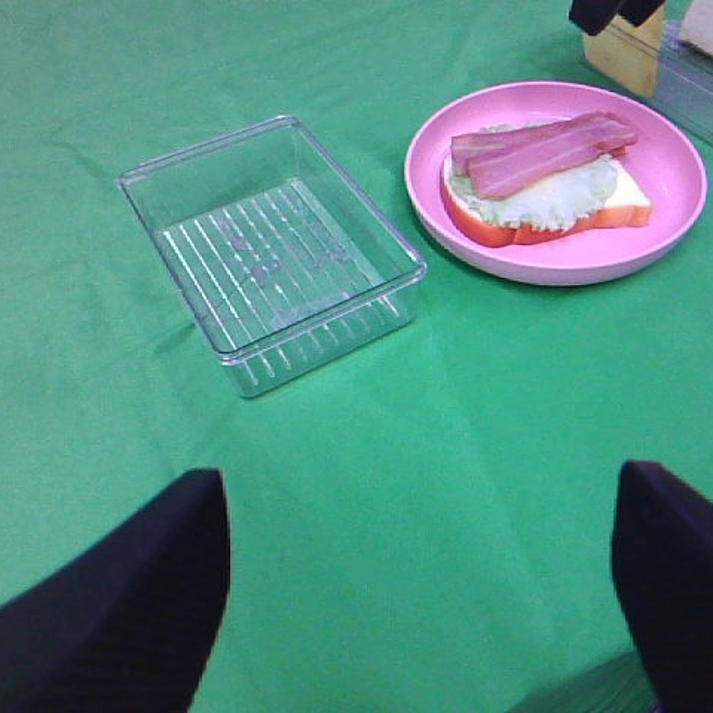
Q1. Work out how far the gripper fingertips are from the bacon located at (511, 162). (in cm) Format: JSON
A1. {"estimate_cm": 43.1}

